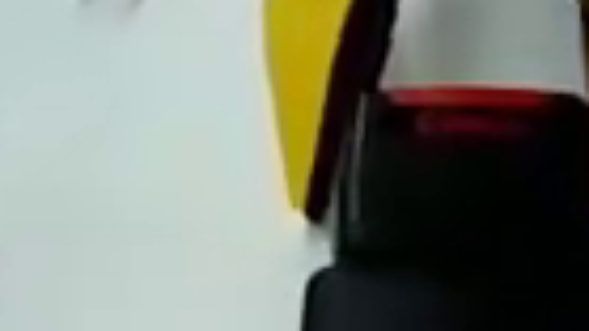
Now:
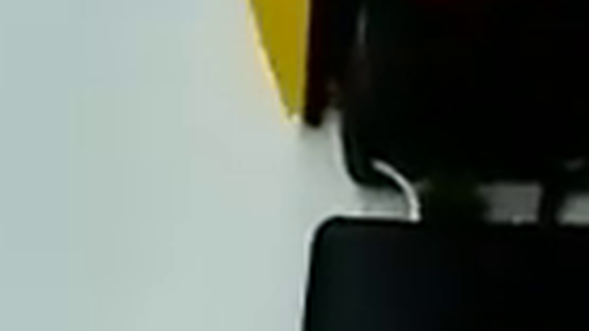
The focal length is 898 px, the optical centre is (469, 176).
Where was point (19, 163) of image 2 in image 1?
out of view
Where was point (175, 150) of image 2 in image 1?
out of view
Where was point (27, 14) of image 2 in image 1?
out of view
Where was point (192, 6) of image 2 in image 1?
out of view
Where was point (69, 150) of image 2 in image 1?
out of view
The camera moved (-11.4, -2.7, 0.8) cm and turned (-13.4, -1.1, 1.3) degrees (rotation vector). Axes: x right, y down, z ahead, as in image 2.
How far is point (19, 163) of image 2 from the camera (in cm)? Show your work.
In image 1: out of view, so can't triangulate
Estimated depth ≈ 17.1 cm
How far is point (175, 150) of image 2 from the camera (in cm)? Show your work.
In image 1: out of view, so can't triangulate
Estimated depth ≈ 17.3 cm
